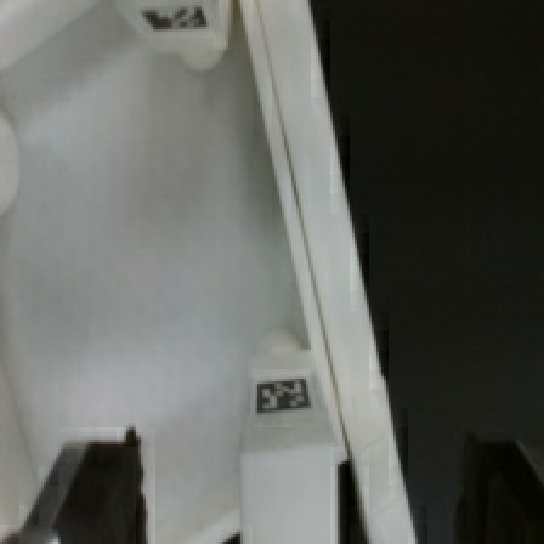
viewer distance to the point at (183,443):
21 centimeters
camera depth of the point at (486,256):
21 centimeters
depth to the point at (484,190):
21 centimeters
the point at (375,105) camera distance:
20 centimeters
lens-to-point at (168,411) distance:
21 centimeters
distance from camera to the point at (469,329):
21 centimeters
